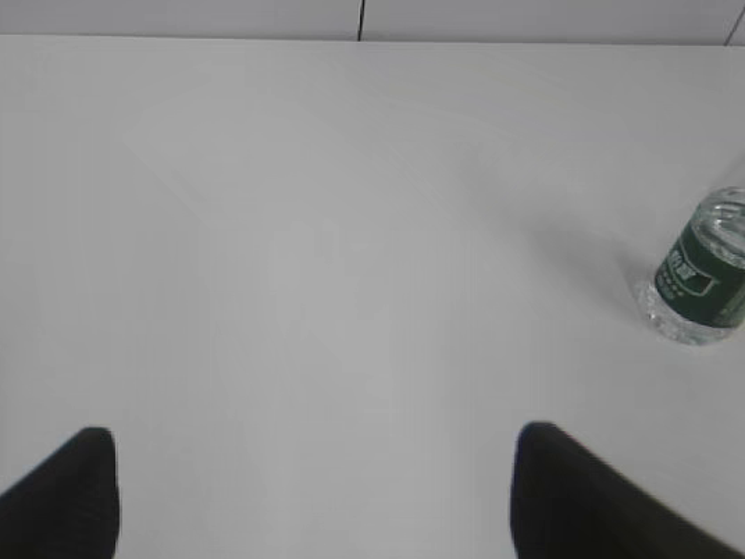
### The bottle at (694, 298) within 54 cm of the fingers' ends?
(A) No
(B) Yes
B

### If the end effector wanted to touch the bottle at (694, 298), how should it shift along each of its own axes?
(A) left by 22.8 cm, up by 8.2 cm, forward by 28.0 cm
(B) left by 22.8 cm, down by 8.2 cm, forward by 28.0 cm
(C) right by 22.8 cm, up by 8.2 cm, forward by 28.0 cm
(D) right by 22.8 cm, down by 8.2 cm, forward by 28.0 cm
D

